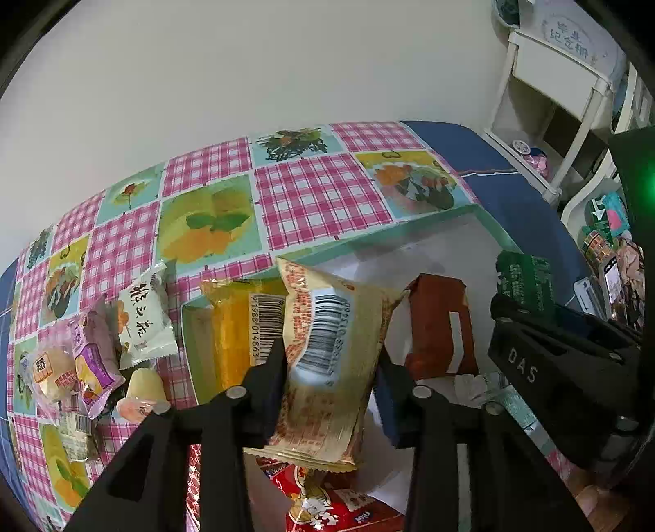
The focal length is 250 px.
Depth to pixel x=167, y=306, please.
18.8 cm.
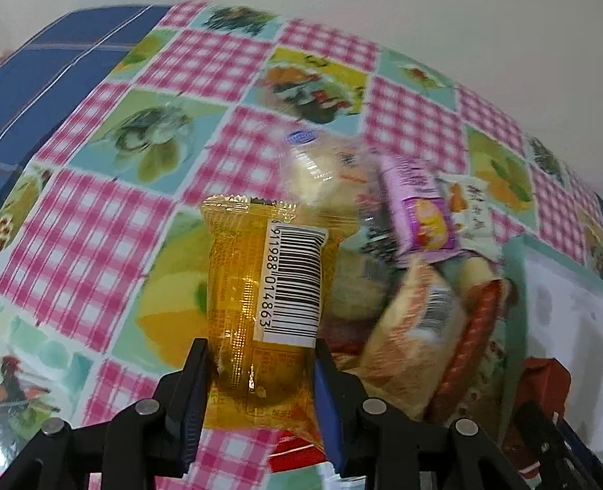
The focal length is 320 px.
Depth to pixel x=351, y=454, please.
6.1 cm.
